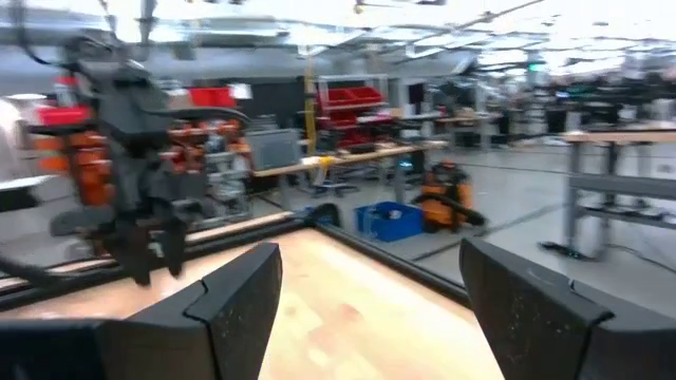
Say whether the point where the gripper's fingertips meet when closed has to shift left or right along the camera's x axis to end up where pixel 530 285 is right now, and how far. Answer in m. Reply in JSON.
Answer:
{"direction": "right", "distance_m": 0.030}

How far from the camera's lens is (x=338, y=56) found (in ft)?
16.225

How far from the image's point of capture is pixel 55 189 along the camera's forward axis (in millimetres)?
2133

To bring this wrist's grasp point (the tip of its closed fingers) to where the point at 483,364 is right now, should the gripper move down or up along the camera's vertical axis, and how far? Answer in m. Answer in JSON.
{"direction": "down", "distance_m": 0.156}

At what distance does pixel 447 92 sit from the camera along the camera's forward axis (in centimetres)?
501.3

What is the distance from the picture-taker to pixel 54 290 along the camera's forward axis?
1.909 ft

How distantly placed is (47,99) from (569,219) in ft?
15.202

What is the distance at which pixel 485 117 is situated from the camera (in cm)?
500.8

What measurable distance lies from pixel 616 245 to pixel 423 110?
2578mm

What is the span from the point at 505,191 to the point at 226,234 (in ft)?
11.826

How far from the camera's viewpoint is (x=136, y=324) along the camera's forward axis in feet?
0.132

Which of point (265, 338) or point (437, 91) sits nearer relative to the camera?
point (265, 338)

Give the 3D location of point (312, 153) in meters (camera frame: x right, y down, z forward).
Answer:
(-0.211, -0.288, 2.646)

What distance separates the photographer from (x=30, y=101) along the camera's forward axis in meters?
3.560

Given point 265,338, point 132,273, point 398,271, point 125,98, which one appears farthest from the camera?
point 398,271

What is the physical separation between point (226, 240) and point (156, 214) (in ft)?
1.171

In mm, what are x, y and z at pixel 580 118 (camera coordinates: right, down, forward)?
(1587, -475, 2230)

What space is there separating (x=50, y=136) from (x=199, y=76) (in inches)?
103.45

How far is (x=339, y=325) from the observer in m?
0.427

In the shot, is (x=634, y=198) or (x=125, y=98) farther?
(x=634, y=198)

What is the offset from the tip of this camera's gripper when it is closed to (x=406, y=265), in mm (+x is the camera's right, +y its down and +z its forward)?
(95, 100, 434)

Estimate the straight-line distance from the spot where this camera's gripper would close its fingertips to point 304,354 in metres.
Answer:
0.323

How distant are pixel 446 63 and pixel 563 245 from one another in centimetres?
357.6

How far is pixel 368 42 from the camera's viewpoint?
16.324 feet

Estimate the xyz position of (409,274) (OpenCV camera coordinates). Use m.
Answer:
(0.108, 0.131, 0.531)

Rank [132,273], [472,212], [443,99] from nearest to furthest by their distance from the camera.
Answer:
[132,273], [472,212], [443,99]

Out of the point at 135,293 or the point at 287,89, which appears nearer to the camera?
the point at 135,293
